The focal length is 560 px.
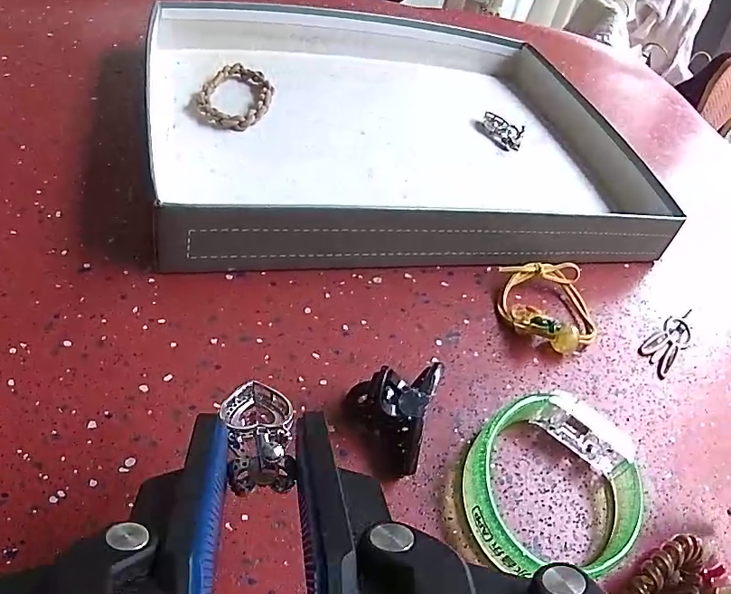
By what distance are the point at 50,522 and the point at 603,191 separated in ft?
1.160

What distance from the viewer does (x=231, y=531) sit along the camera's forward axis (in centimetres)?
15.7

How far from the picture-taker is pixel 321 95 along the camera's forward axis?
0.327 meters

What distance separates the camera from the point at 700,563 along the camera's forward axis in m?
0.175

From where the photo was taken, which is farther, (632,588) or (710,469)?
(710,469)

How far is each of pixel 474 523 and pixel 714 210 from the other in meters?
0.374

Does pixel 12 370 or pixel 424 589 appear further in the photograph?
pixel 12 370

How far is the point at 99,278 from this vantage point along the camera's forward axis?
0.203 meters

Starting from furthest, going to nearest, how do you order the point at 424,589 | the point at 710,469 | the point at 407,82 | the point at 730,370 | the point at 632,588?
the point at 407,82
the point at 730,370
the point at 710,469
the point at 632,588
the point at 424,589

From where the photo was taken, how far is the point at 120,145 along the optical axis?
25.9 cm

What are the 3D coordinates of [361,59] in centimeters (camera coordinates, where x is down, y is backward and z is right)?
(-17.1, -37.9, 0.2)

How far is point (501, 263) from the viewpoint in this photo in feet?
0.882

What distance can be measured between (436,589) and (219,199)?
0.211 metres

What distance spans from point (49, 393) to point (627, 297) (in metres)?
0.282

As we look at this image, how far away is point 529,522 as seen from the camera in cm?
18.5

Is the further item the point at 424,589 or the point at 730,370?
the point at 730,370

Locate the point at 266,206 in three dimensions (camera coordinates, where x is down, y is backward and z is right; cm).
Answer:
(-3.3, -19.8, -3.6)

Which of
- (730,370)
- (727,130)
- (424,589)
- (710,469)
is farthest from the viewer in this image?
(727,130)

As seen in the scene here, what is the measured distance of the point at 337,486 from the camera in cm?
9.2

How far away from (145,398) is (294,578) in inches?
3.08

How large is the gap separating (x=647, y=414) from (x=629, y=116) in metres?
0.347

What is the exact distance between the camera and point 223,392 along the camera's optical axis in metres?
0.187

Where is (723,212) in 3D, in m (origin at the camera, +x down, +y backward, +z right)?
(-0.069, -0.406, 0.313)
